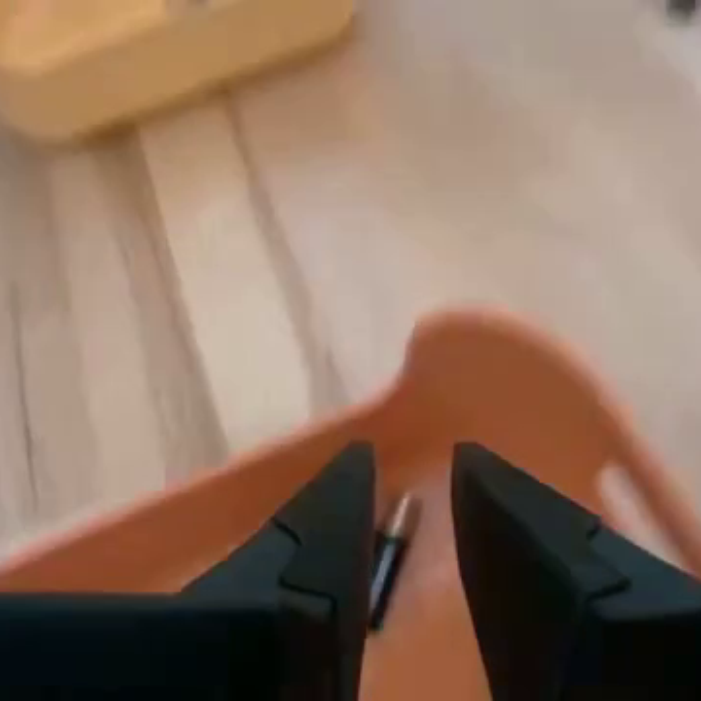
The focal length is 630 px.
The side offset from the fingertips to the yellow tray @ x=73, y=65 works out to 13cm left.
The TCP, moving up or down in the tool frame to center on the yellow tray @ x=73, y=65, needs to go 7cm up.
